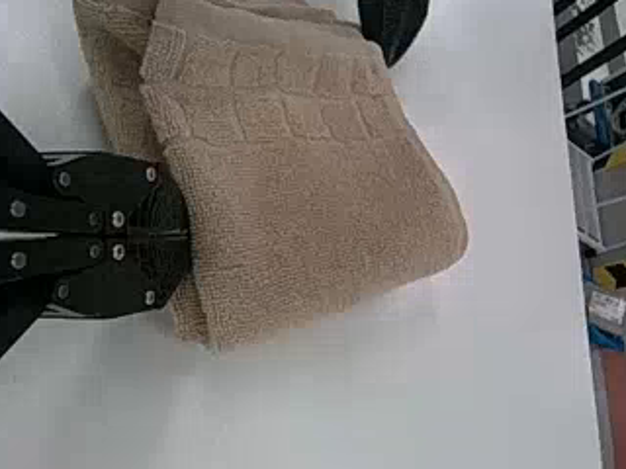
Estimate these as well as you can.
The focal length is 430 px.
**Question:** The point at <186, 147> is less than 10 cm from camera, true? Reply YES or NO.
**Answer:** NO

**Question:** Give an estimate of the distance between the towel located at <306, 206> and the point at <186, 147>.
**Answer:** 6.6 cm

**Question:** Which lies at the greater depth: the towel located at <306, 206> or the point at <599, 296>?
**Answer:** the point at <599, 296>

**Question:** Say how far the point at <75, 233> is from the point at <376, 376>.
**Answer:** 19.0 cm

**Question:** Does the gap between the lens and the point at <75, 233> exceed 20 cm? Reply YES or NO.
**Answer:** NO

**Question:** Please tell me the depth of the point at <265, 65> as seen from the camera.
**Answer:** 23.3 cm

**Question:** What is the depth value of the point at <106, 22>?
**Answer:** 19.5 cm

